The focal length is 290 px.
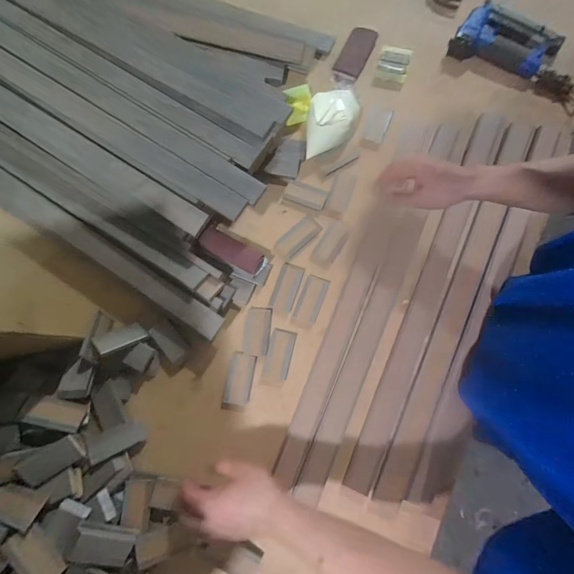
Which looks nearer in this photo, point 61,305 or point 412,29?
point 61,305

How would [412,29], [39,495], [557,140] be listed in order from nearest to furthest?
[39,495] → [557,140] → [412,29]

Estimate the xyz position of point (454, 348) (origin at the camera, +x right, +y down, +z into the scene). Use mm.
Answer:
(280, 103, 485)

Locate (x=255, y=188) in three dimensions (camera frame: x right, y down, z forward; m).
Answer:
(-0.051, -0.159, 0.469)

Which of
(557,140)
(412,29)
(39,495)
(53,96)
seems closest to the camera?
(39,495)

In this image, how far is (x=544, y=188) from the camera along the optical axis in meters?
0.381

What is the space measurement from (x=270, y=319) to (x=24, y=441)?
16.11 inches

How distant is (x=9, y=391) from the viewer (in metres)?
0.426

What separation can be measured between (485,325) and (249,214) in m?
0.449

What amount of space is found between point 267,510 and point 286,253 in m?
0.381

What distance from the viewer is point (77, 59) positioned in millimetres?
536

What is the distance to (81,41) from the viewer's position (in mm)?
557

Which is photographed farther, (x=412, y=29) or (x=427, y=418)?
(x=412, y=29)

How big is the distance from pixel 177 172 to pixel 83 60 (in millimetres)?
313

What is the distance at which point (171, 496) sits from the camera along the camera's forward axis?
443mm

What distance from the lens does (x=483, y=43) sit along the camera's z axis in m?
0.581

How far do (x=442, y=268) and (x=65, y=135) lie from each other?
0.683 m

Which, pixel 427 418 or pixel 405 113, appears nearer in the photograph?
pixel 427 418

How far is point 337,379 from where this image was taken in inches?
19.47

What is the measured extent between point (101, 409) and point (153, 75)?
1.957 feet

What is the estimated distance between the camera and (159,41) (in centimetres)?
56.7

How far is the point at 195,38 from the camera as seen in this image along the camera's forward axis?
598 millimetres

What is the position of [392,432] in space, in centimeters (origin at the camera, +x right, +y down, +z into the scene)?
(16.9, 23.1, 46.3)
